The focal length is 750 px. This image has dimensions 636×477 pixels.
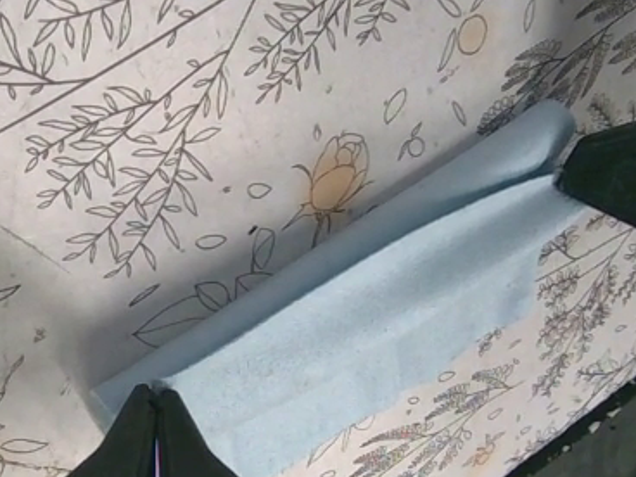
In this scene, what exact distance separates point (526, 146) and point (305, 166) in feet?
0.21

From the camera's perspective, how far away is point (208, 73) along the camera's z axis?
149 mm

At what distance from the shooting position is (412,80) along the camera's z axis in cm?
18.3

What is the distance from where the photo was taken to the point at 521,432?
0.28 meters

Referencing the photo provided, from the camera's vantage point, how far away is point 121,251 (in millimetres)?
151

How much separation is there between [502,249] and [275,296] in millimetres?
69

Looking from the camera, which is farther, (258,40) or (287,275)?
(287,275)

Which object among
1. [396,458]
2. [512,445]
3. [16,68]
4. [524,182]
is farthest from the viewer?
[512,445]

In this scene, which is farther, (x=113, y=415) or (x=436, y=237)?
(x=436, y=237)

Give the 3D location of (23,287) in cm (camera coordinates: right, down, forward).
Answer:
(-5.8, 0.9, 13.9)

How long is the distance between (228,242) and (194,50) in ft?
0.14

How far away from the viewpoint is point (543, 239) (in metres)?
0.22

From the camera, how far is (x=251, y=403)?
7.12 inches

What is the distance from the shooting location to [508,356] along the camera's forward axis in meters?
0.25

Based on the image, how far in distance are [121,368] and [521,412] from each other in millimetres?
161

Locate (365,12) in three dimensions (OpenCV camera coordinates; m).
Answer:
(0.009, -0.048, 0.168)

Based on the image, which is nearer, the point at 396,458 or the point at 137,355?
the point at 137,355

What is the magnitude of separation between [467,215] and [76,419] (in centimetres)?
10.8

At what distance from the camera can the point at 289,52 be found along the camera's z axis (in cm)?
16.0

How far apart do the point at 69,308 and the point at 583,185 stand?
0.13 meters

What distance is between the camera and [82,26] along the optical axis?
0.425 feet

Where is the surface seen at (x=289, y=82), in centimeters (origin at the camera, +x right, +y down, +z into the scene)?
(-0.7, -3.3, 16.2)

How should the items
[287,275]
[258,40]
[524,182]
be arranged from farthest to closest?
[524,182] → [287,275] → [258,40]
